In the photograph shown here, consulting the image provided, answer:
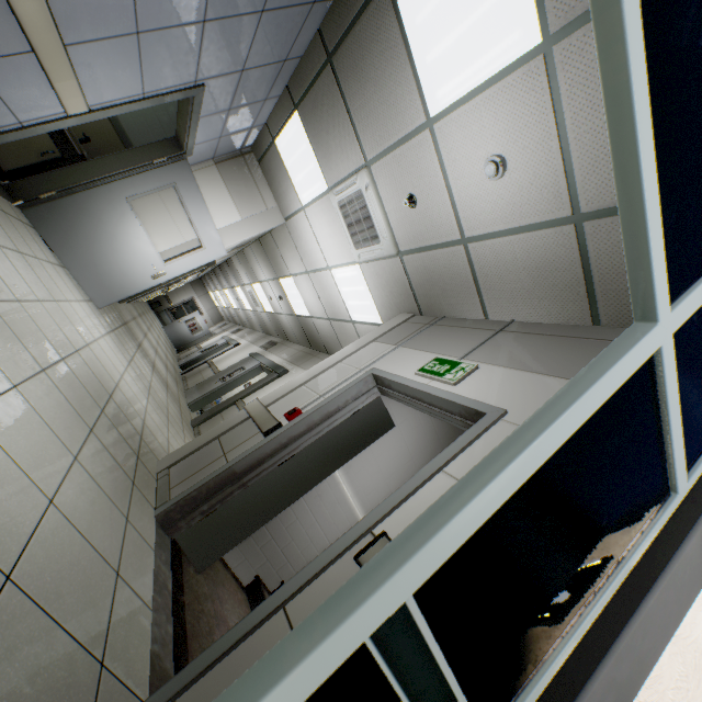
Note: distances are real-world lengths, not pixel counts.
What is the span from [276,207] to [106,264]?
2833mm

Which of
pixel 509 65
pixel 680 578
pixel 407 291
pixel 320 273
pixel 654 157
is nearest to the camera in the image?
pixel 654 157

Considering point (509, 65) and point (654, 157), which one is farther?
point (509, 65)

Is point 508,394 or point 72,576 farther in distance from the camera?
point 508,394

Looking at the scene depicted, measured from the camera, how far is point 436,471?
190 cm

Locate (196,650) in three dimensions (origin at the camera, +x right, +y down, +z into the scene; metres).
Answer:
(-0.90, 1.75, 2.05)

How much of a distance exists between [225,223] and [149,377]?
293cm

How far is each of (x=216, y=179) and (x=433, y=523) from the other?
642 centimetres

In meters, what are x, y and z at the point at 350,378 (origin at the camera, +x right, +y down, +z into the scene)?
(-0.01, 0.28, 3.49)

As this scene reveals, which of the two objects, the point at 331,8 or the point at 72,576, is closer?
the point at 72,576

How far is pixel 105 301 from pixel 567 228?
569 cm

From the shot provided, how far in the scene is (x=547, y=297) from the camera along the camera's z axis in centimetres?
279

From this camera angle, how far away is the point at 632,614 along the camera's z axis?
105 cm

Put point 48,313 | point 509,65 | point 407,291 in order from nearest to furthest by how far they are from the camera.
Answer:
point 509,65
point 48,313
point 407,291

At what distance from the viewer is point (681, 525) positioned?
1.21 metres

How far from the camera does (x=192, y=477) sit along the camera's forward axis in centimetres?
298

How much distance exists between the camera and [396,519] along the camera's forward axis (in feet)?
5.74

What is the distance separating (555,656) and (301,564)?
3801mm

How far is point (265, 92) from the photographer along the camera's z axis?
418cm

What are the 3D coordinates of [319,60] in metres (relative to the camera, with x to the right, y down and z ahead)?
(-0.32, -2.93, 3.54)

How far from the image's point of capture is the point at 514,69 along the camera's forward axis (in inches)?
86.1

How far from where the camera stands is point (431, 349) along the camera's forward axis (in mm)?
3357

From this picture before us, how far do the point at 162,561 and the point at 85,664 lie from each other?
1.16 metres
